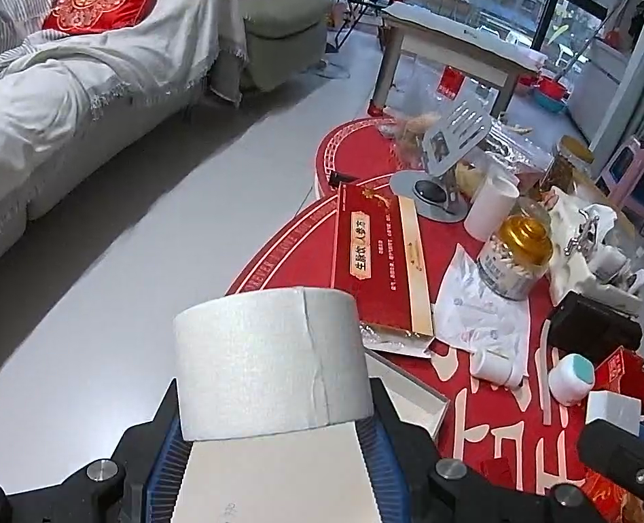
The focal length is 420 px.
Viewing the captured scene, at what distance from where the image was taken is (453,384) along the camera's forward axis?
45.3 centimetres

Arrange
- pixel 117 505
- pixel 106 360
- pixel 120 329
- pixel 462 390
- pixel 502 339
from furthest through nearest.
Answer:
pixel 120 329 > pixel 106 360 > pixel 502 339 > pixel 462 390 > pixel 117 505

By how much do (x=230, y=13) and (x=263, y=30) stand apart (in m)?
0.240

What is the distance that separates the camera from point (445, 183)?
0.726 m

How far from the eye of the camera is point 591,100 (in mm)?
2760

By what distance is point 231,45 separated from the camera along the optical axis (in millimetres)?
1355

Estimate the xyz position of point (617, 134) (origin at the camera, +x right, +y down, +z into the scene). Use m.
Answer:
(1.887, -0.820, 2.071)

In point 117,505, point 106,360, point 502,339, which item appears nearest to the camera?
point 117,505

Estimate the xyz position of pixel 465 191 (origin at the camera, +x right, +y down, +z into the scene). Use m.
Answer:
(0.273, -0.134, 0.751)

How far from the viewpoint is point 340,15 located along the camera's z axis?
3.002m

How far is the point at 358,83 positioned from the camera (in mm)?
2349

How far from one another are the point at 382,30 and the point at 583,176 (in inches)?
123.82

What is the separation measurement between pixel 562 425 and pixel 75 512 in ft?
1.791

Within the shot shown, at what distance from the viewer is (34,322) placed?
809 mm

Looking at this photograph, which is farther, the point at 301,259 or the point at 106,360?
the point at 106,360

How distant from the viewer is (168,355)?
862 millimetres

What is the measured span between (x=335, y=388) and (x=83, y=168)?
43.57 inches

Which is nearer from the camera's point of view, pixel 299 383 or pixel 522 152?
pixel 299 383

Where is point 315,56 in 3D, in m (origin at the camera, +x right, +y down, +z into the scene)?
(-0.011, -1.107, 2.068)

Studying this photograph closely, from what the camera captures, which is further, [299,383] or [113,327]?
[113,327]

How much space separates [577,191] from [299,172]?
97.5cm

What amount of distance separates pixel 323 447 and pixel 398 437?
0.310 m

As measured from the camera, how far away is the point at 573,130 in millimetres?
3060
